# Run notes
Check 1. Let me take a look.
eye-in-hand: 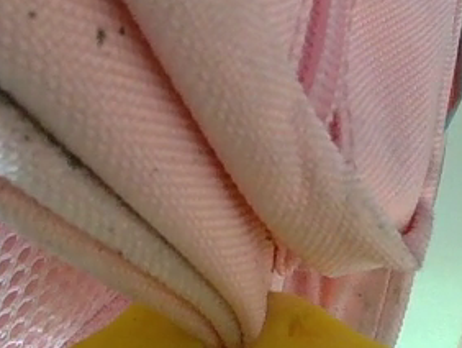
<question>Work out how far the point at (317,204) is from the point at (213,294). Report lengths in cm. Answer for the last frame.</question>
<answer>1.8 centimetres.</answer>
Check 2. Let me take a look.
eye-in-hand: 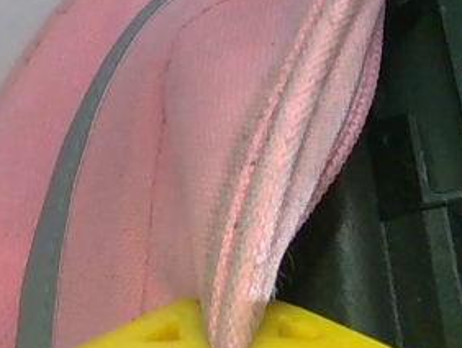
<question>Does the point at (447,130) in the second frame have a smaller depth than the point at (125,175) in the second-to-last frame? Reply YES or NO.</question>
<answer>NO.</answer>
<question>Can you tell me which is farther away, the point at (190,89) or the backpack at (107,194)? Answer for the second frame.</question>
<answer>The backpack at (107,194).</answer>
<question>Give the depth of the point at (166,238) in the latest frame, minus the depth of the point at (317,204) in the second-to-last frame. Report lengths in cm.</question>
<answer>2.1 centimetres.</answer>
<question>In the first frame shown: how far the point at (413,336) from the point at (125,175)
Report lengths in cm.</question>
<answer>68.6 centimetres.</answer>
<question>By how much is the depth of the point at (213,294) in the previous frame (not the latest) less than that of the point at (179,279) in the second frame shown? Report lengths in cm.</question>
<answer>2.1 centimetres.</answer>
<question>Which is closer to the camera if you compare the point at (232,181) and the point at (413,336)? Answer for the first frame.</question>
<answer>The point at (232,181).</answer>
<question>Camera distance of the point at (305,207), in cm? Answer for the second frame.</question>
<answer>9.2 centimetres.</answer>
